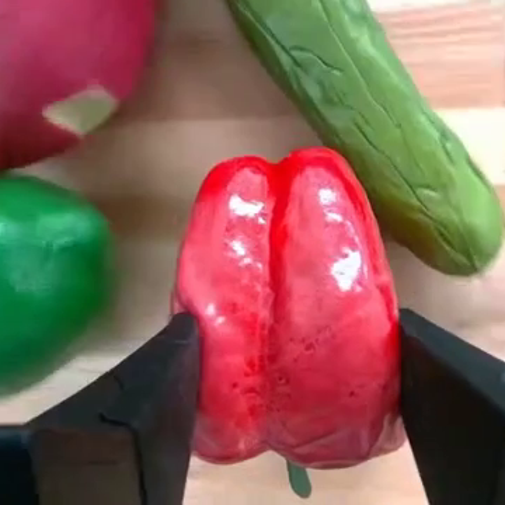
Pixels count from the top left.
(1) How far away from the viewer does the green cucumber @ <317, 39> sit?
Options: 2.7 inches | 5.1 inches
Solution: 5.1 inches
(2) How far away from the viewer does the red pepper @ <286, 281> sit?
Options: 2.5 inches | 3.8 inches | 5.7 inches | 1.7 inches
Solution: 3.8 inches
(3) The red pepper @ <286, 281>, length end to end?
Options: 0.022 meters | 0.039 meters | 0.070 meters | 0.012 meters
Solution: 0.070 meters
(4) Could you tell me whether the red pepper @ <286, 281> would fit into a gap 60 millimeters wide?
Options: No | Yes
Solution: Yes
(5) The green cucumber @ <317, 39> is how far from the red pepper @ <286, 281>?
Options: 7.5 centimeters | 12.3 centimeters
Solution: 7.5 centimeters
